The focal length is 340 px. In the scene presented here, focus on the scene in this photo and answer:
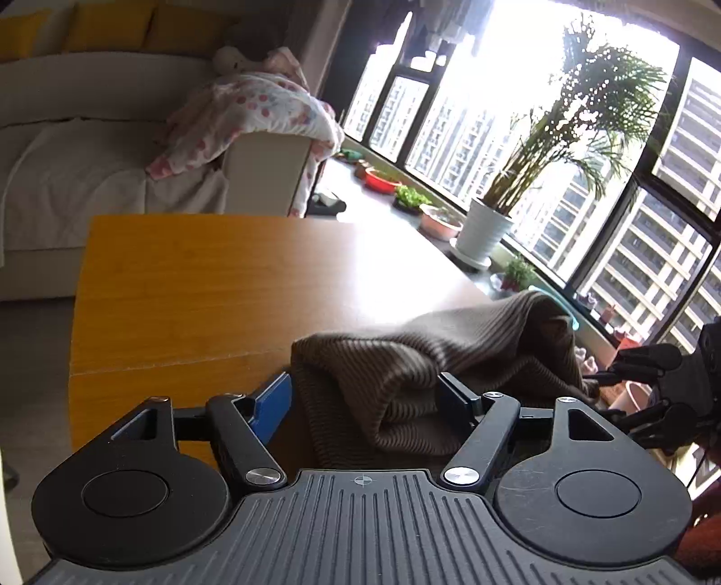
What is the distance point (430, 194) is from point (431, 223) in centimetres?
54.4

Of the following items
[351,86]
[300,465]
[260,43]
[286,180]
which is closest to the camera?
[300,465]

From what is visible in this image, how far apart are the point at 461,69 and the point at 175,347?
10.218 ft

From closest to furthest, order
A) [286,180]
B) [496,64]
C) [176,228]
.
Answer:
[176,228] < [286,180] < [496,64]

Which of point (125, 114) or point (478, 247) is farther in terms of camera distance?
point (478, 247)

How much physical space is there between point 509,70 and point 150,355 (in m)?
2.847

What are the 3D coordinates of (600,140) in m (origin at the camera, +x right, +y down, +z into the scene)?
(1.477, -0.971, 1.526)

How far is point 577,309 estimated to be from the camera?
1.843 m

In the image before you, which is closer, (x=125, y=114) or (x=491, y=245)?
(x=125, y=114)

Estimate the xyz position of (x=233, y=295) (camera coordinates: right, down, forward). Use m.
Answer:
(-0.134, -0.002, 0.338)

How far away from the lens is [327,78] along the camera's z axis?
1134 millimetres

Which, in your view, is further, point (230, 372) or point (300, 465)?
point (230, 372)

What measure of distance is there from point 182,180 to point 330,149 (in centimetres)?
42.6

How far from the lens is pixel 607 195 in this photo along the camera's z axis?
5.388ft

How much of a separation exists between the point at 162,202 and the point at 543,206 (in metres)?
2.235

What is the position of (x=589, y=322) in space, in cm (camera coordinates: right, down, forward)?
(143.3, 15.5, 176.7)

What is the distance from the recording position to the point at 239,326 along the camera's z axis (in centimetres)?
30.7

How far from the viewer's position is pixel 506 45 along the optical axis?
1913 mm

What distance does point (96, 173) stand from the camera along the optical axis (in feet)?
1.954

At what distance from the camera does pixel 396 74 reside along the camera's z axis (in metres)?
3.001

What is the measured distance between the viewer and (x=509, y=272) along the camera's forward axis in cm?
201.3

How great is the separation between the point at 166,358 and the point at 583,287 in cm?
234.3

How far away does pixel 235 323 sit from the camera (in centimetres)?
30.9
